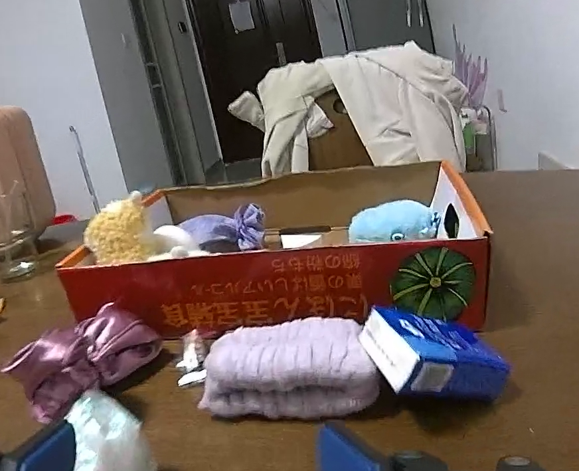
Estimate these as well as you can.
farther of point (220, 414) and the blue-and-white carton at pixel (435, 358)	point (220, 414)
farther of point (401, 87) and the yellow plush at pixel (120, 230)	point (401, 87)
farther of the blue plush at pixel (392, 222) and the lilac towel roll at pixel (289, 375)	the blue plush
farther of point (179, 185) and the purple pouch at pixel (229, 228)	point (179, 185)
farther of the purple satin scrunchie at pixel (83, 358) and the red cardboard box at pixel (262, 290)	the red cardboard box
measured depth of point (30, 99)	267.8 centimeters
